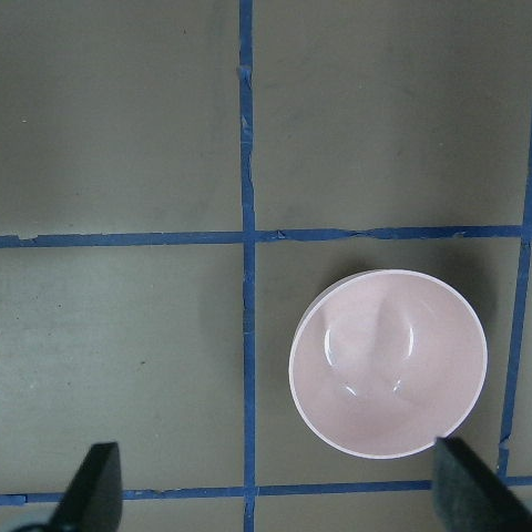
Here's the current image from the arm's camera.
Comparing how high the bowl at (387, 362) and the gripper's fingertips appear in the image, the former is higher.
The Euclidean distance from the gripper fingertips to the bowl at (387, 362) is 0.310 m.
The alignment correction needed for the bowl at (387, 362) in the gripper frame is 0.119 m right and 0.052 m down.
